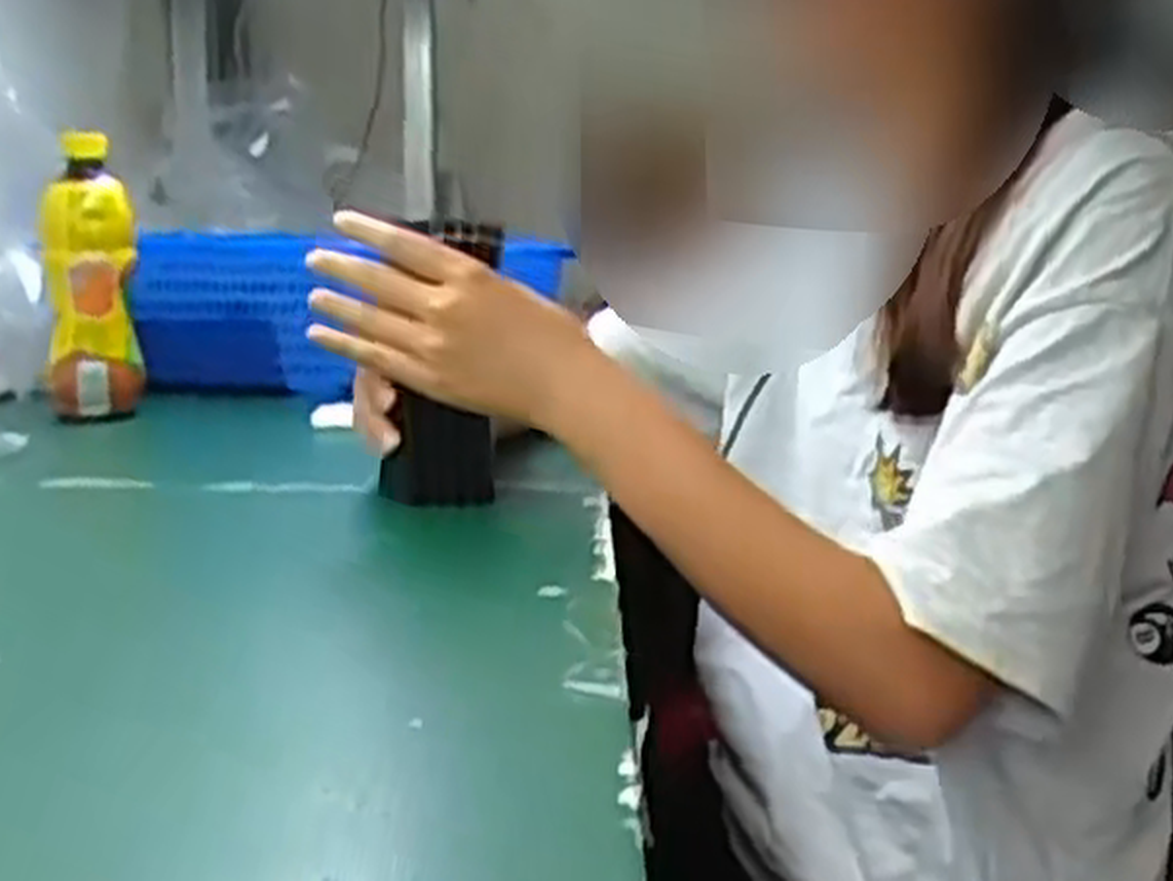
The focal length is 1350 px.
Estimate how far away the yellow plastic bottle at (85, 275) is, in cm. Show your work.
Endpoints: (83, 129), (98, 419)
Actual size ≈ 21.2 cm
Size in the image = √((98 − 83)² + (419 − 129)²) = 290 px
Depth = focal length × actual size ÷ size in the image = 1350 × 21.2 ÷ 290 = 98.7 cm
